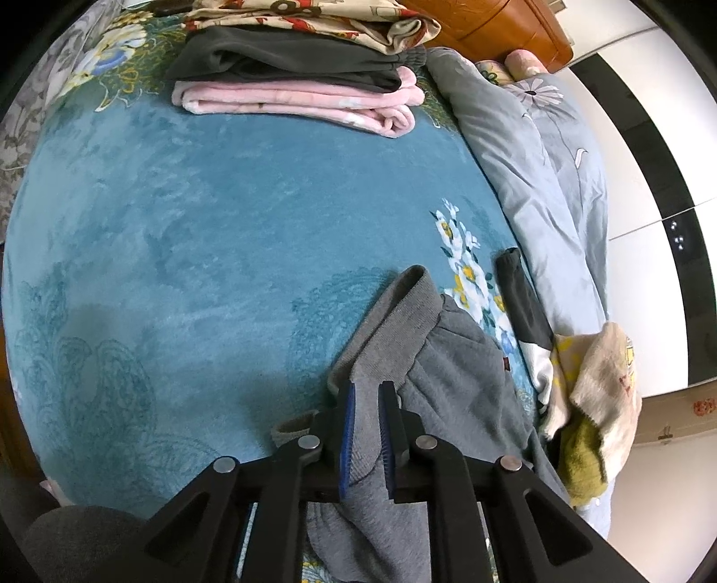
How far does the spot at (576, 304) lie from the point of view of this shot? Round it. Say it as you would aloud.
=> fifty centimetres
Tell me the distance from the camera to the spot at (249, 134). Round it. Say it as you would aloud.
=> twenty-two centimetres
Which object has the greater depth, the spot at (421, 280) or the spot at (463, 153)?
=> the spot at (463, 153)
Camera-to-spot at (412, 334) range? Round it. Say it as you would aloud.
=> twenty-three centimetres
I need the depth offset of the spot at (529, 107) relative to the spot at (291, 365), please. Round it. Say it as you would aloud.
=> forty-one centimetres
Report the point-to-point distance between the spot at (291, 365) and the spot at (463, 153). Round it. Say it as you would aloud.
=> fifty-two centimetres
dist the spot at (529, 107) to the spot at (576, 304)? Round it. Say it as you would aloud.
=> sixty-nine centimetres
